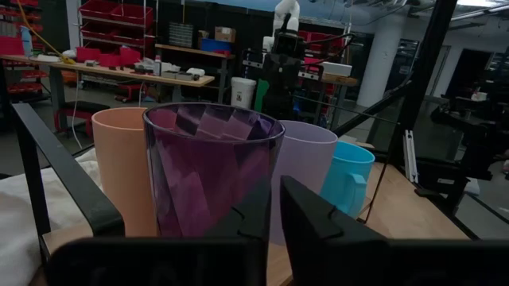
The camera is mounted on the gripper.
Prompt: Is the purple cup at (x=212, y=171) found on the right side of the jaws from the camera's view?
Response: no

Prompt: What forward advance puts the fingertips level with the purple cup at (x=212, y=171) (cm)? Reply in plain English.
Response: Along where the gripper points, the separation between its tips and the purple cup at (x=212, y=171) is 3.4 cm.

